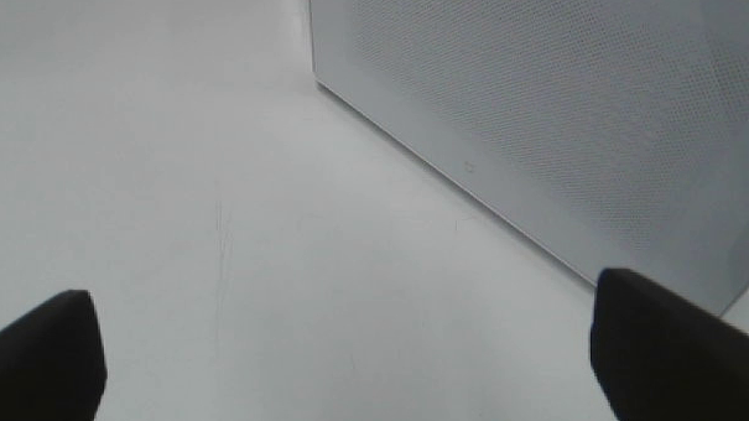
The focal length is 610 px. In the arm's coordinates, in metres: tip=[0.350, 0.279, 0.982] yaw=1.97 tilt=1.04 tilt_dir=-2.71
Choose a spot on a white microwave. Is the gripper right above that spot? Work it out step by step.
White microwave: at (552, 51)
Going straight down, the gripper lands: below the image
Error right in the image: about 0.102 m
Error up in the image: about 0.197 m
Image right, in the arm's axes = (cos(yaw), sin(yaw)) = (cos(1.97), sin(1.97)) = (-0.389, 0.921)
Image up, in the arm's axes = (-sin(yaw), cos(yaw)) = (-0.921, -0.389)
Move = error right * image right + error up * image up = 0.102 * (-0.389, 0.921) + 0.197 * (-0.921, -0.389) = (-0.221, 0.017) m
Target = tip + move = (0.350, 0.279) + (-0.221, 0.017) = (0.129, 0.296) m
Distance to move = sqrt((-0.221)^2 + 0.017^2) = 0.222 m
Lined up (within 0.02 m)? 0.222 >= 0.02, so no
